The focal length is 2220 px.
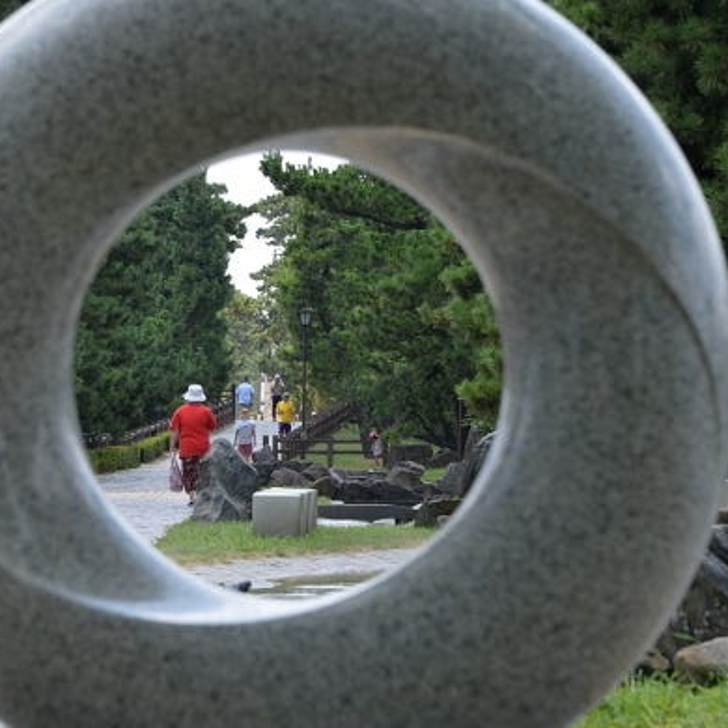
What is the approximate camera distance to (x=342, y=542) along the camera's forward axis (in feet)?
79.5

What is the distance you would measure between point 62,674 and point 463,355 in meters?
35.0

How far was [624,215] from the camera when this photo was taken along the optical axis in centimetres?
663

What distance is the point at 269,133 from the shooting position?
6.71m

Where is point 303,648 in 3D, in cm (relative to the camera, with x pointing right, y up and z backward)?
(-18, -84, -656)

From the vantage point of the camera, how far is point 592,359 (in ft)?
21.8

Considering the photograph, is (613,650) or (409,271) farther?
(409,271)

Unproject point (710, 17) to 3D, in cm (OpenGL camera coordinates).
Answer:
(402, 403, -2602)

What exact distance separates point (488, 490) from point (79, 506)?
125cm

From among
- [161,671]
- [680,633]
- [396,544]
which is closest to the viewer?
[161,671]

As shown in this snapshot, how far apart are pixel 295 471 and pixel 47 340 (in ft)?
90.4

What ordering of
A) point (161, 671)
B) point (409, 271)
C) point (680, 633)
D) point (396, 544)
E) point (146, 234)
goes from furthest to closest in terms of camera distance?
point (146, 234) → point (409, 271) → point (396, 544) → point (680, 633) → point (161, 671)

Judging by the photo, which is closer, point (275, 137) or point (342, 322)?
point (275, 137)

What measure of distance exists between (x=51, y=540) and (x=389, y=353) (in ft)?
128

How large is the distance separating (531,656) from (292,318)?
53791 mm

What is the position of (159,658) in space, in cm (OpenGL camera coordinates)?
(-61, -87, -656)

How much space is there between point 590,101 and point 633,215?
36 cm

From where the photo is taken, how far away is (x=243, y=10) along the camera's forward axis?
659 cm

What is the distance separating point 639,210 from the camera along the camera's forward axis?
663 centimetres

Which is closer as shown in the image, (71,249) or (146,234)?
(71,249)

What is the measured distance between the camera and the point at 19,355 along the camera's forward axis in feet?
21.8

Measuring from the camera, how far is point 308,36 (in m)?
6.59

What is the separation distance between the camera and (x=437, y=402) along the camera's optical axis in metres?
45.9
